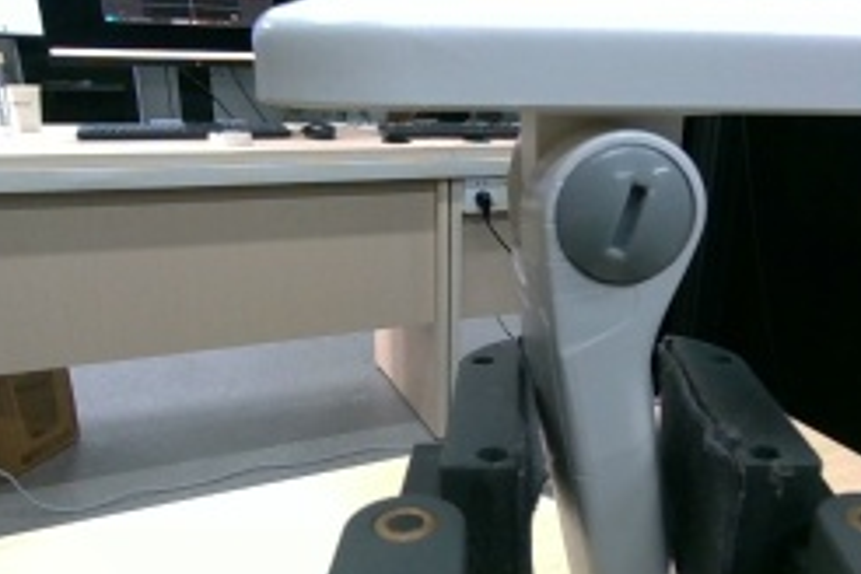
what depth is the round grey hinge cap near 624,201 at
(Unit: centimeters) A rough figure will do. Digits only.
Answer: 8
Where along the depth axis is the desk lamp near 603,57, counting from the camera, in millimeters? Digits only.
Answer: 66
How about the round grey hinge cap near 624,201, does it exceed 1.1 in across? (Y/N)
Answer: N
